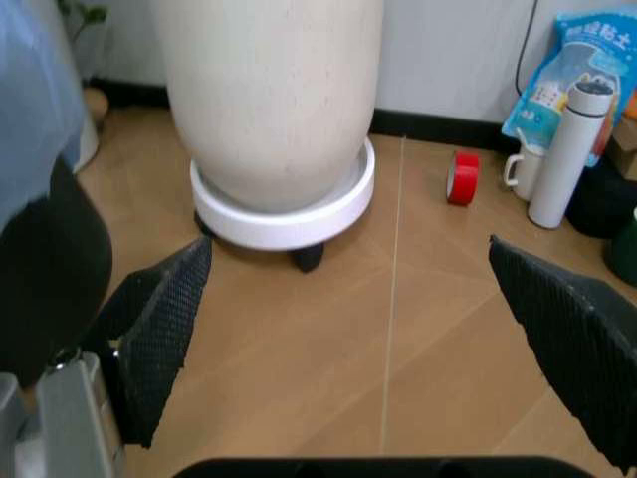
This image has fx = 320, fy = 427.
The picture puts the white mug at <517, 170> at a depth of 30 inches.
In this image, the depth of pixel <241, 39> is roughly 16 inches.
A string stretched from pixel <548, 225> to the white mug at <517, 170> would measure 5 inches.
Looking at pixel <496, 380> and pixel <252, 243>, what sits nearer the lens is pixel <496, 380>.
